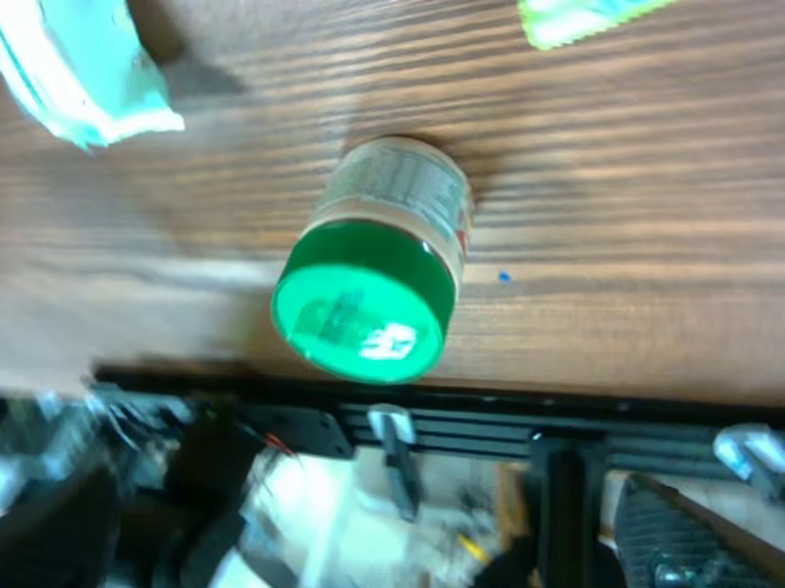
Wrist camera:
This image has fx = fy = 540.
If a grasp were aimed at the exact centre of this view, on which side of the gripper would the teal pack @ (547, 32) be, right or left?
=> right
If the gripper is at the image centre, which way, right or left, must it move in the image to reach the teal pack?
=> right
